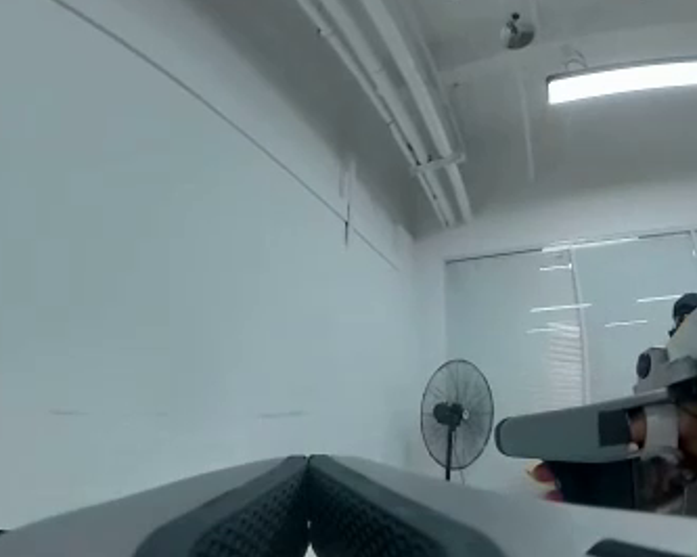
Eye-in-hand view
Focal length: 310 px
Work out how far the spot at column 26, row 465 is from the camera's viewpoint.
Roughly 39.7 centimeters.
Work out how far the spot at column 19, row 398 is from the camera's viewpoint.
Roughly 42.5 centimeters.
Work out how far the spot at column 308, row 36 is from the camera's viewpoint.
Roughly 184.2 centimeters.
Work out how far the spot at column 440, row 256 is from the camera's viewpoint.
Roughly 287.9 centimeters.
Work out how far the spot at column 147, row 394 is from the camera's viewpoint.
Roughly 70.3 centimeters.
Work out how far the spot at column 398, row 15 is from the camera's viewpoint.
Roughly 156.9 centimeters.
